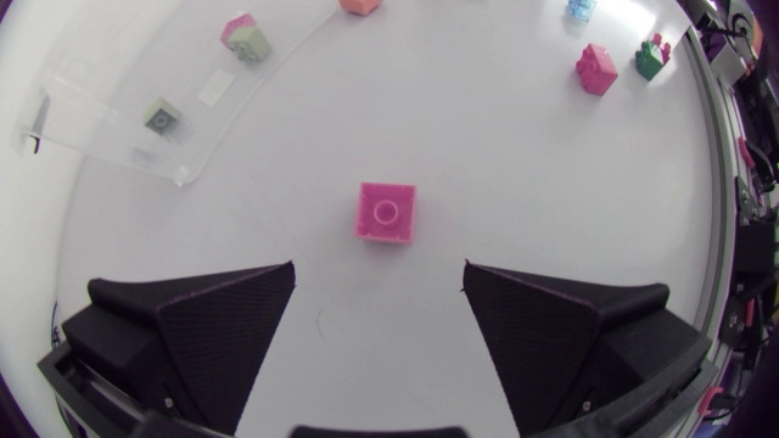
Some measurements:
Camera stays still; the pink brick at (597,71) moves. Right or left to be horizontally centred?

left

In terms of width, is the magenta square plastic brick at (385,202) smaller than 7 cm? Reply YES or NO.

YES

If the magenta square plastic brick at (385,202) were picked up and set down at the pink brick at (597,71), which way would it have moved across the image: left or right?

right

